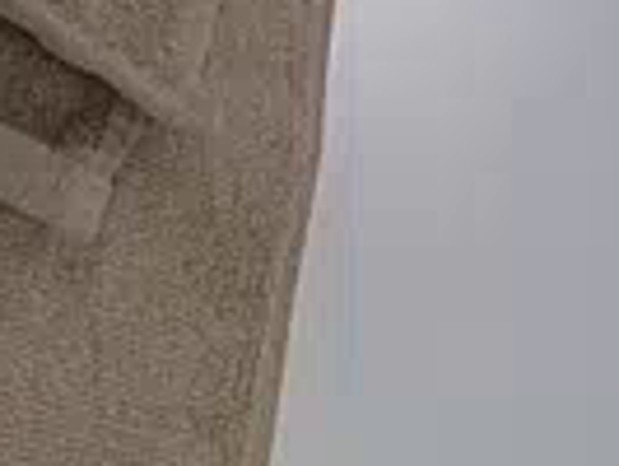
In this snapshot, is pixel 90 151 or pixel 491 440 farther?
pixel 491 440

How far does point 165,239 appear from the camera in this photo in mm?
243

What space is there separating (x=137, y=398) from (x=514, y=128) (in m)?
0.15

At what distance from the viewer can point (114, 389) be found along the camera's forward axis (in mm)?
233

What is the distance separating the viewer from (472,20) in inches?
12.77

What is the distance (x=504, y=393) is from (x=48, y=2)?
175mm

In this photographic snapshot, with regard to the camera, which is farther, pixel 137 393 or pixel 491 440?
pixel 491 440

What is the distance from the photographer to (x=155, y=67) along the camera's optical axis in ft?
0.78

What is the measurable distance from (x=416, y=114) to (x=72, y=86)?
0.378 ft

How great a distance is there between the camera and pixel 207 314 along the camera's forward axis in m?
0.25

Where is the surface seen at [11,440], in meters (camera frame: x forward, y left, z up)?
(0.218, 0.065, -0.046)

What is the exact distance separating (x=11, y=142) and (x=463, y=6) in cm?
16.4

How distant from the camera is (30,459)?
0.724 ft

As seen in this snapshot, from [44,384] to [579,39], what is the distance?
8.54 inches

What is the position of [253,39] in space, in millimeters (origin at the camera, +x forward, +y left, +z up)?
(263, 15, 50)

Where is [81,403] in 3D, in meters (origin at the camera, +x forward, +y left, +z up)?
(0.229, 0.052, -0.039)

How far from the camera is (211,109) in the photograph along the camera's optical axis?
0.827 ft

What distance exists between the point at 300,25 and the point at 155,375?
101mm

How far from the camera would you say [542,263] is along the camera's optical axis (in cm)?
32.7

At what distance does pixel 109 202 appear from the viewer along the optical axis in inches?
9.28
